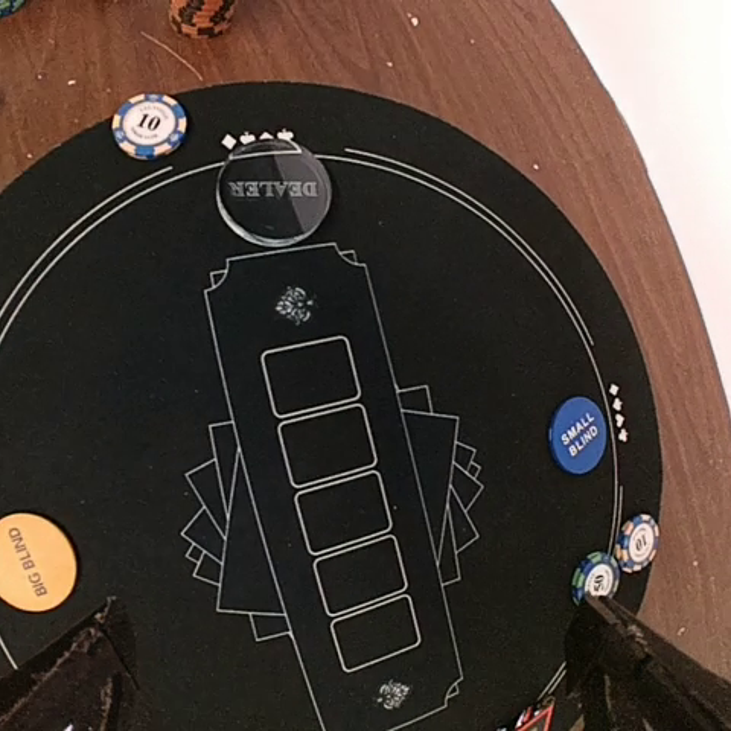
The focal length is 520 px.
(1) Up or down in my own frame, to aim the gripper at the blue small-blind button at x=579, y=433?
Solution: Down
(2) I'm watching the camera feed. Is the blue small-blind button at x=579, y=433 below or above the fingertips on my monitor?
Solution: Above
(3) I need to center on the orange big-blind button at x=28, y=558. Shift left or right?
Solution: Left
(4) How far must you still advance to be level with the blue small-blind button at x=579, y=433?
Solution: Around 19.7 centimetres
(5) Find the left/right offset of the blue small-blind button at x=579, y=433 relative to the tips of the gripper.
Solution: Right: 14.3 centimetres
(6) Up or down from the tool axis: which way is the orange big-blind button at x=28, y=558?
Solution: Down
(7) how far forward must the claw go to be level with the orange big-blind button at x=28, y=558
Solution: Around 8.2 centimetres
